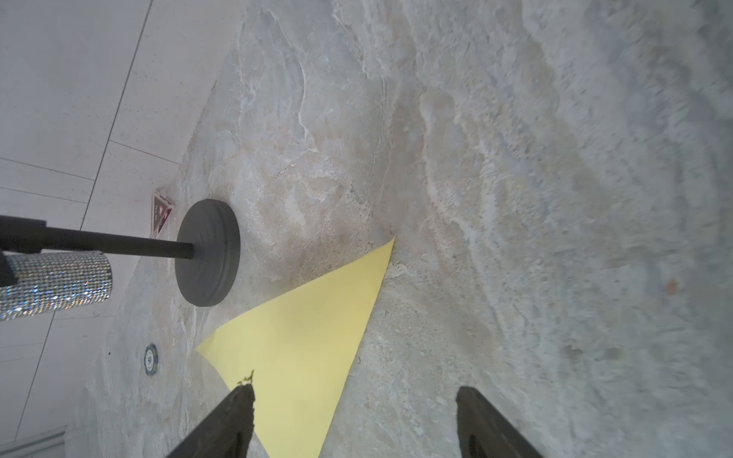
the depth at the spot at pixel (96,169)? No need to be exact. Roughly 34 cm from the viewpoint.
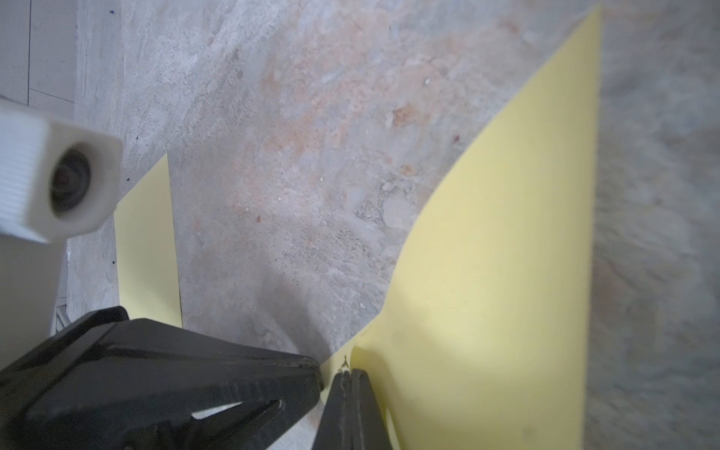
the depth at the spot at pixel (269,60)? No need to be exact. Roughly 14 cm from the viewpoint.
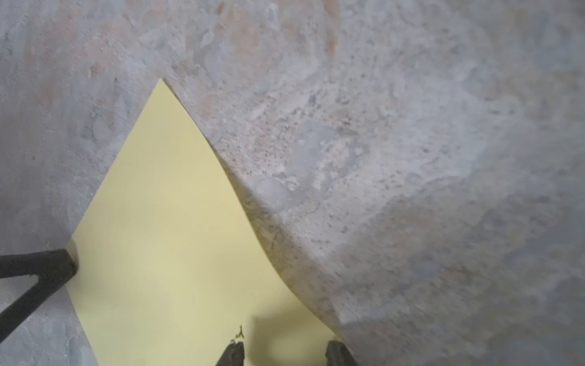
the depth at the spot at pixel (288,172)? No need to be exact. Roughly 10 cm from the viewpoint.
